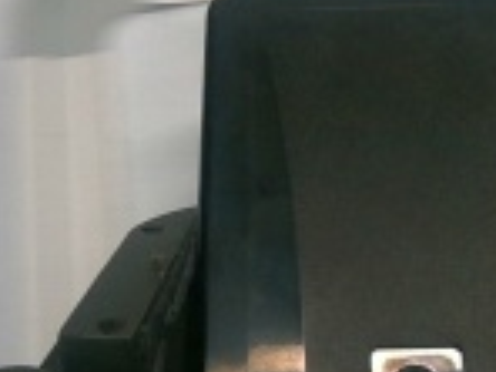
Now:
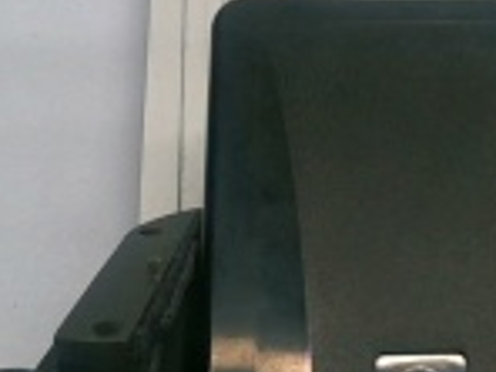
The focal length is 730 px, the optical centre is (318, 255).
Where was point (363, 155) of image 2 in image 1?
moved
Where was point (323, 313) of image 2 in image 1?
moved
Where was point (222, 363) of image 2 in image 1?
moved
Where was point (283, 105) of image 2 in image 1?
moved
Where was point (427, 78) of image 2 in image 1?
moved
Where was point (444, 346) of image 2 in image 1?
moved
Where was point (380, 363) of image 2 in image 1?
moved
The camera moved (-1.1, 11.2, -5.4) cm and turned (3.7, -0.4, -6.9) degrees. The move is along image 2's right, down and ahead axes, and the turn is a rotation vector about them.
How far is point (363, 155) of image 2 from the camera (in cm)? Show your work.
In image 1: it moved, so can't triangulate
Estimated depth ≈ 8.9 cm
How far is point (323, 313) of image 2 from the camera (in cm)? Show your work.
In image 1: it moved, so can't triangulate
Estimated depth ≈ 8.1 cm
